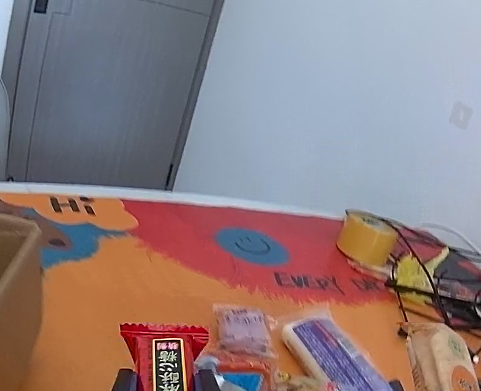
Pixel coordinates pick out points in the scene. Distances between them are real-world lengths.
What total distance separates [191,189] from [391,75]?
116.8 centimetres

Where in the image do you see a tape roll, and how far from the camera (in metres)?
(366, 241), 0.620 metres

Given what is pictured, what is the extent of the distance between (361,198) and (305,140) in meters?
0.311

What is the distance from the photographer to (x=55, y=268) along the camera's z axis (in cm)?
39.0

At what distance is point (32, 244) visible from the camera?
9.13 inches

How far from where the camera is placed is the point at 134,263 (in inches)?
17.35

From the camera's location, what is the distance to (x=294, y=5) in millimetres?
1518

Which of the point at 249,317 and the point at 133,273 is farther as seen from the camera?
the point at 133,273

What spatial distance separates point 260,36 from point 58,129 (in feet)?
3.087

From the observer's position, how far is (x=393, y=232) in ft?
2.092

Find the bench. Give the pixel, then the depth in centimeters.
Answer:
(148, 284), 41.4 centimeters

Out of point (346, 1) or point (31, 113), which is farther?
point (31, 113)

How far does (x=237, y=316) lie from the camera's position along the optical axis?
1.216 ft

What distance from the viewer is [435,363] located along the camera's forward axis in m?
0.225

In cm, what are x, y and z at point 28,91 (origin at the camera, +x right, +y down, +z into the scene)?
(-86.6, -46.8, 175.5)

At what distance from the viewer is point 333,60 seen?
133.9cm

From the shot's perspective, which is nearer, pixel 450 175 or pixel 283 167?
pixel 450 175

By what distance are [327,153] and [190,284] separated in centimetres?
97.0

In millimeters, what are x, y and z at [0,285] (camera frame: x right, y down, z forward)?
(-111, 40, 189)

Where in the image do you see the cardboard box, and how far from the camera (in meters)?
(1, 303), 0.185 meters
